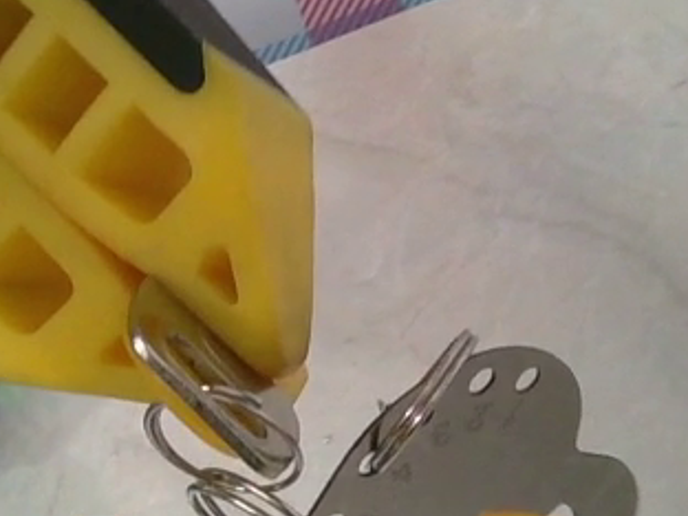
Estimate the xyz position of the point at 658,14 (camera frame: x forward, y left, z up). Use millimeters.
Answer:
(596, -211, 165)

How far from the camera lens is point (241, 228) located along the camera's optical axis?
97 millimetres

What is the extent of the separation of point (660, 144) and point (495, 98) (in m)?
0.117

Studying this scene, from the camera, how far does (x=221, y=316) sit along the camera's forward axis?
9.9 cm

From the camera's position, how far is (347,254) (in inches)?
19.62

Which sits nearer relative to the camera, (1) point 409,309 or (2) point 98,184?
(2) point 98,184

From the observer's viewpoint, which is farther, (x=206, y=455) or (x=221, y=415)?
(x=206, y=455)

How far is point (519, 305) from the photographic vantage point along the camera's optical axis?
43.7cm

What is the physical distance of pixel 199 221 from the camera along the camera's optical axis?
9.6cm

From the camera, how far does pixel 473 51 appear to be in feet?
2.048

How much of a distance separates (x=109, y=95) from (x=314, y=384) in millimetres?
350

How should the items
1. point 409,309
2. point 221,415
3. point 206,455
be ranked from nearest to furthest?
point 221,415 < point 206,455 < point 409,309

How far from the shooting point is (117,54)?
9.2cm

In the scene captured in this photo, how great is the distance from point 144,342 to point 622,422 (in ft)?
1.064

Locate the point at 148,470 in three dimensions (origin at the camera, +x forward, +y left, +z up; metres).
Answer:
(0.419, 0.095, -0.104)

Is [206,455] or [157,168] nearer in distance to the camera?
[157,168]

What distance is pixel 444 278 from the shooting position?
46.4 centimetres

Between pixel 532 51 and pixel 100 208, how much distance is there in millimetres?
548

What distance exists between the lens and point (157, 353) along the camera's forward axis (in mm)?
86

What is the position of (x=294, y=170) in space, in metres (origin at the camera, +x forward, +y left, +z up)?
(0.107, 0.006, 0.011)

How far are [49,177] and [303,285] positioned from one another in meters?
0.033

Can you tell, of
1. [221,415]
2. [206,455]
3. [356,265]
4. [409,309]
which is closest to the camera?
[221,415]

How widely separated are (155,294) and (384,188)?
1.458ft
